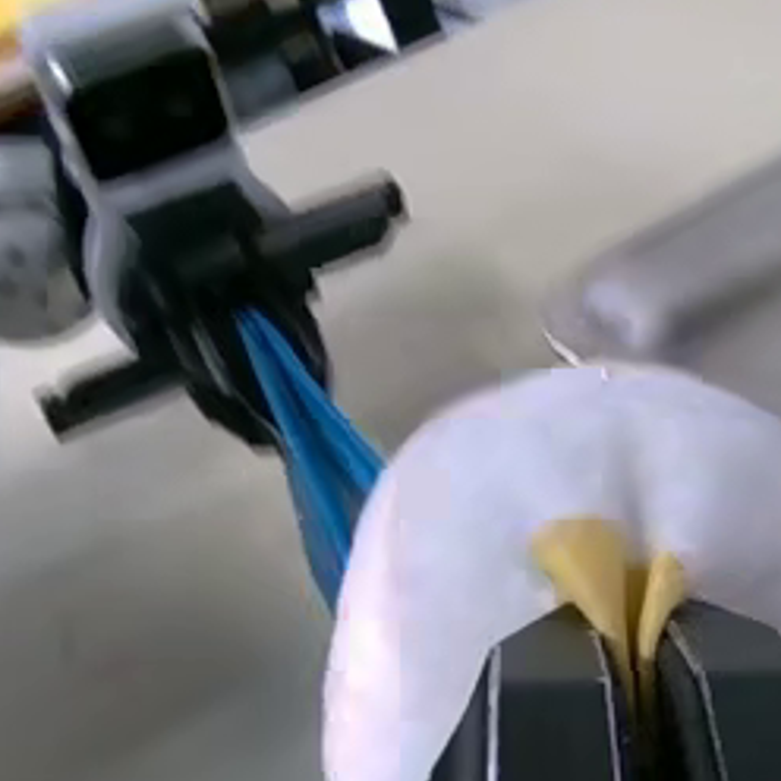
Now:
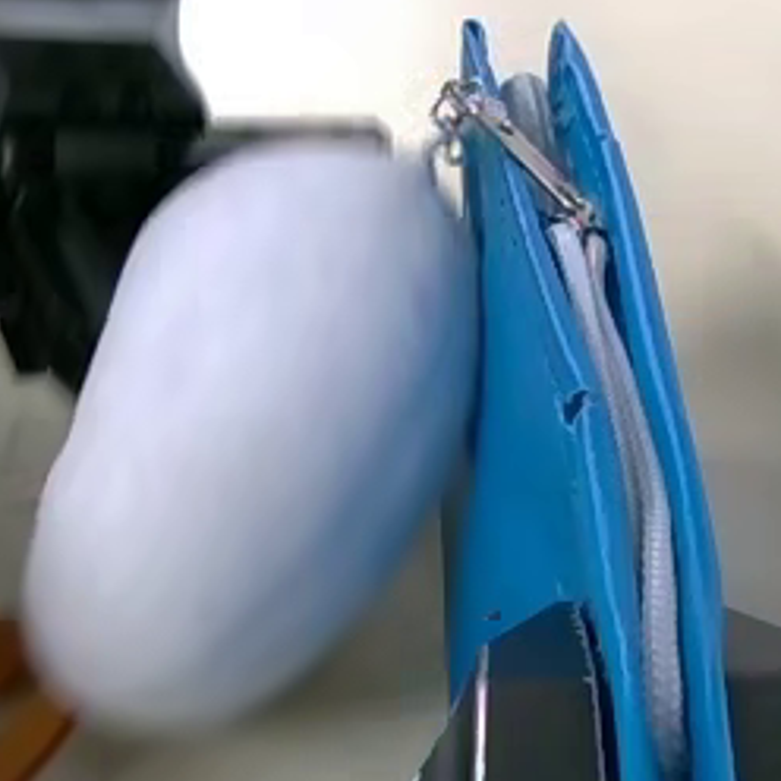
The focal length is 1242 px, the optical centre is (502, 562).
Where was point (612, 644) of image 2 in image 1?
on the gripper
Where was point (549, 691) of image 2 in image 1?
on the gripper
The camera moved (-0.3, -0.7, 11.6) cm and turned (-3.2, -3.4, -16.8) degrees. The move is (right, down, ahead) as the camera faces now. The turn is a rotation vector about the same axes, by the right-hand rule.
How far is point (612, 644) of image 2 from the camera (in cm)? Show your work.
Same point in image 1: it moves with the camera, so can't triangulate
Depth ≈ 7.7 cm
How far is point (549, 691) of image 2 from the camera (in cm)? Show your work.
Same point in image 1: it moves with the camera, so can't triangulate
Depth ≈ 7.6 cm
